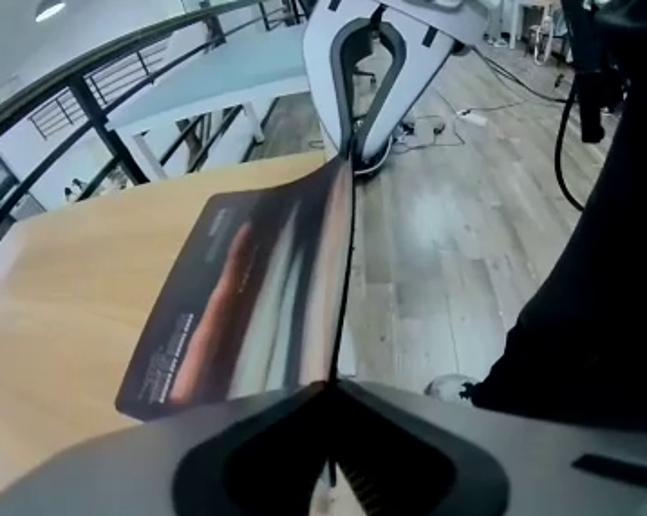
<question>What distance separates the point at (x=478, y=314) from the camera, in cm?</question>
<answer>The depth is 91.1 centimeters.</answer>
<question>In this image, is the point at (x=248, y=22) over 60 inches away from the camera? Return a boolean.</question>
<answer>True</answer>
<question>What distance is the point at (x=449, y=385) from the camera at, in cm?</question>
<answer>The point at (x=449, y=385) sits about 81.3 centimeters away.</answer>
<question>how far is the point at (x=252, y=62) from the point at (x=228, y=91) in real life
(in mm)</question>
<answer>~286 millimeters</answer>
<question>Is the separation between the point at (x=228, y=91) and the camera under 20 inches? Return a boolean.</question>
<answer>False</answer>
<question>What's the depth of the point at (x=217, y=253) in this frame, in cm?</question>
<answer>Somewhere near 24.4 centimeters.</answer>
